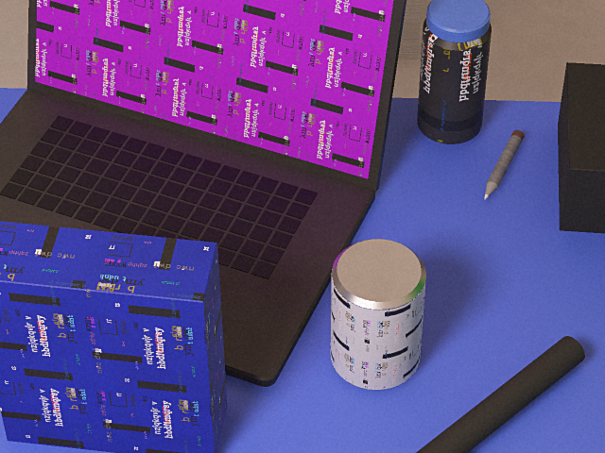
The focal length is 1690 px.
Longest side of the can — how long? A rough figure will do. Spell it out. Thirteen centimetres.
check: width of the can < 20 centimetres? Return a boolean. True
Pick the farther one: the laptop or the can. The laptop.
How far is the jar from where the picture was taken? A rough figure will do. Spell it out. One hundred fifty centimetres.
